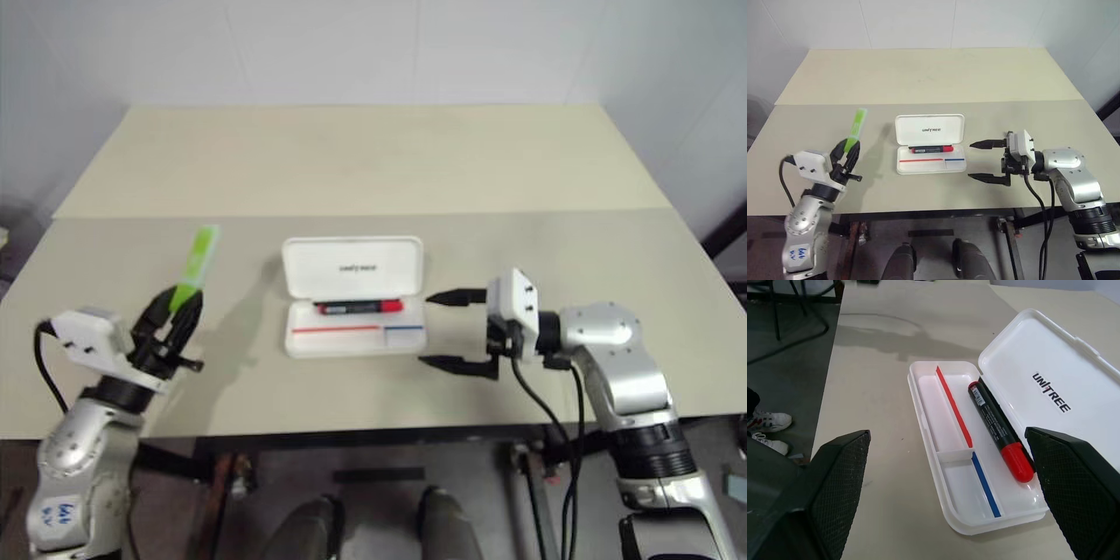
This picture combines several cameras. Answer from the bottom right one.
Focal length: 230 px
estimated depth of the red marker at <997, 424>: 226 mm.
